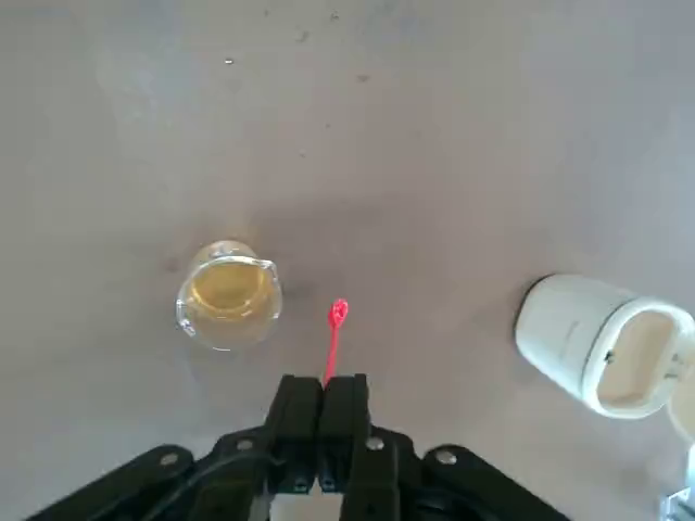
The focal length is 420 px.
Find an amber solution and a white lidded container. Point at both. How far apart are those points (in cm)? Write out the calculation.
Amber solution: pixel (226, 294), depth ≈ 40.0 cm
White lidded container: pixel (603, 347), depth ≈ 41.6 cm
Difference in the image plane ≈ 37.4 cm
Depth difference = 41.6 - 40.0 = 1.6 cm
Total distance = √(difference in the image plane² + depth difference²) = √(37.4² + 1.6²) = 37.4 cm
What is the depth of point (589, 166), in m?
0.513
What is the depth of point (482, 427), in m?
0.568
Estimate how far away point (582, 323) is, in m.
0.443
